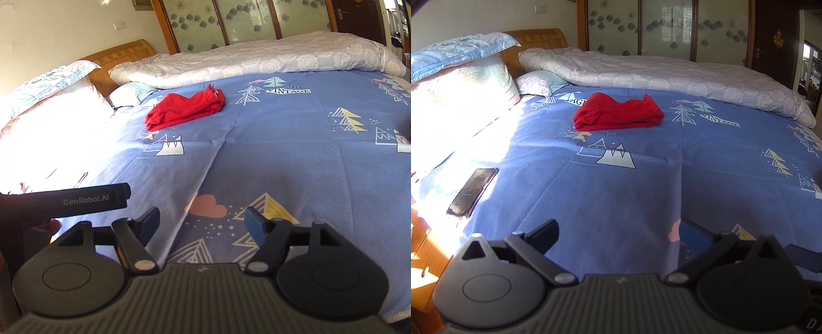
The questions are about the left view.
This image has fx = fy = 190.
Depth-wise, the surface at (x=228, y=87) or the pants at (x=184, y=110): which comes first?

The pants at (x=184, y=110).

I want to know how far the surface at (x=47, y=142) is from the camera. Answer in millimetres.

Approximately 689 mm.

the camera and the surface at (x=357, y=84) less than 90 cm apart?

Yes.

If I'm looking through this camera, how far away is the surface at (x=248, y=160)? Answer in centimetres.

Approximately 36.7 cm.

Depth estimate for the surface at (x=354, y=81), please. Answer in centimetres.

Approximately 54.3 cm.

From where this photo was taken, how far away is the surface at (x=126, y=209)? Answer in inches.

Approximately 13.7 in.

